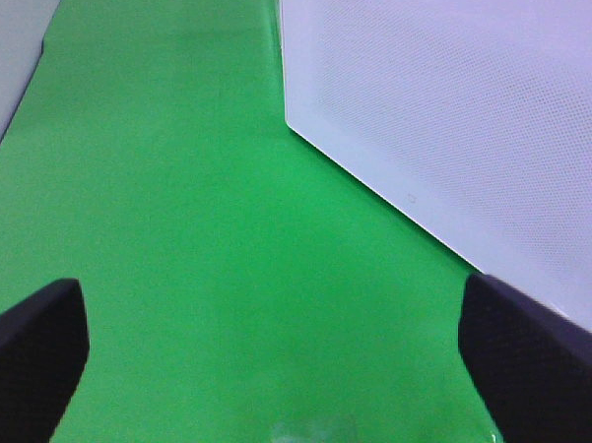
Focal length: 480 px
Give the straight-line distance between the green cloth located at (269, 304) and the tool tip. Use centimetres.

about 30.3 cm

